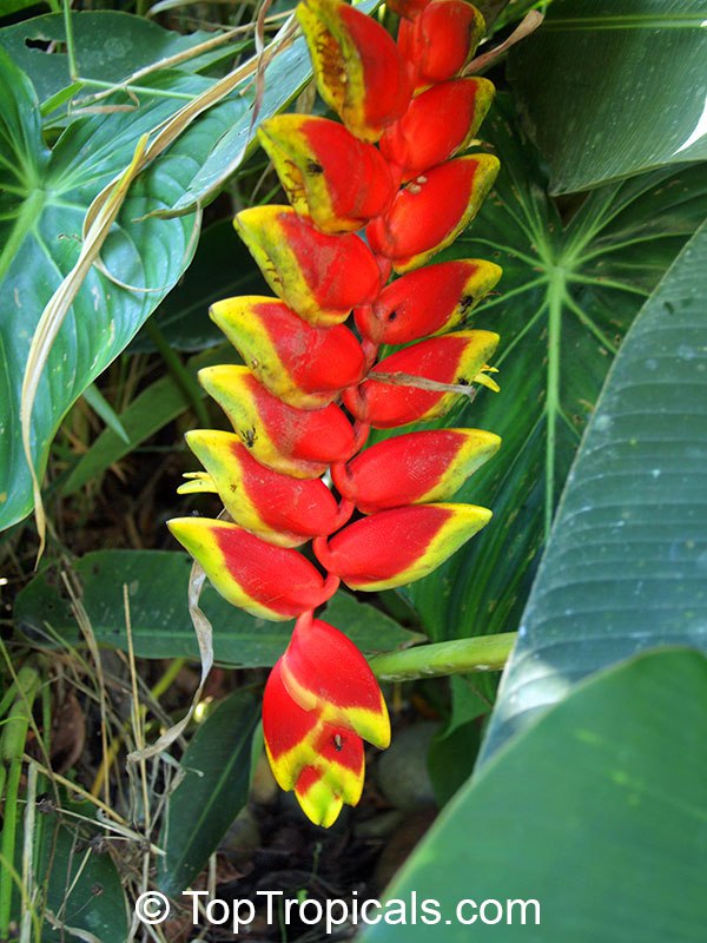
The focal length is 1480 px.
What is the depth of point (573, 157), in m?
0.94
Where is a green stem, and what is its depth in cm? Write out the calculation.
Position in the image: (445, 658)
Endpoints: (372, 668), (511, 647)
Span in pixels = √((511 − 372)² + (668 − 647)²) = 141 px
True span ≈ 7.9 cm
Depth = focal length × true span ÷ span in pixels = 1480 × 7.9 ÷ 141 = 82.9 cm
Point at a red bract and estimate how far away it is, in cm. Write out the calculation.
Position in the image: (290, 350)
Endpoints: (211, 305), (357, 382)
Span in pixels = √((357 − 211)² + (382 − 305)²) = 165 px
True span ≈ 8.3 cm
Depth = focal length × true span ÷ span in pixels = 1480 × 8.3 ÷ 165 = 74.4 cm
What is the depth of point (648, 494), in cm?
71.5
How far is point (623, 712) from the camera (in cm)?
59.3
